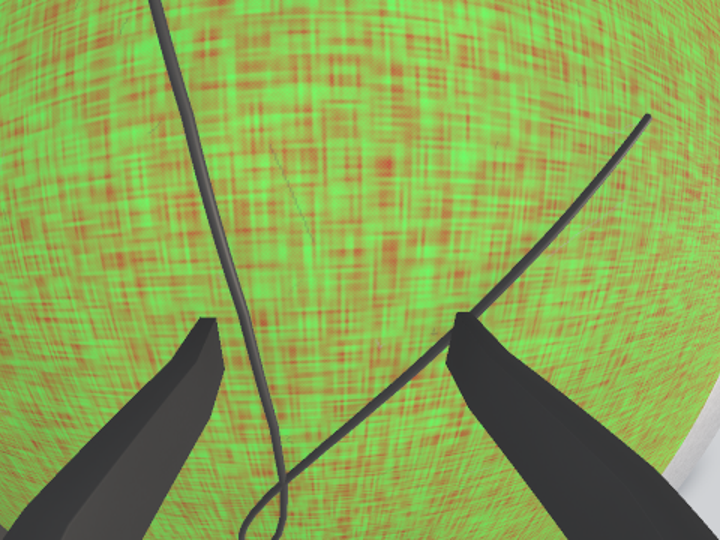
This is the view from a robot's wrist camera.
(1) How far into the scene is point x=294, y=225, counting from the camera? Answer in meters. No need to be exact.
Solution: 0.10 m
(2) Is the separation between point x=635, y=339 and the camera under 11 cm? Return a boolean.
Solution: false
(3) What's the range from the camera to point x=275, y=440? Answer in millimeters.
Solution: 115 mm
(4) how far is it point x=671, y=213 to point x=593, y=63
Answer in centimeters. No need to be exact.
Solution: 8 cm
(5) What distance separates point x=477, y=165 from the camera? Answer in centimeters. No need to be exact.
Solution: 10 cm
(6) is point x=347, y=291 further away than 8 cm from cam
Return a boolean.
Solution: true
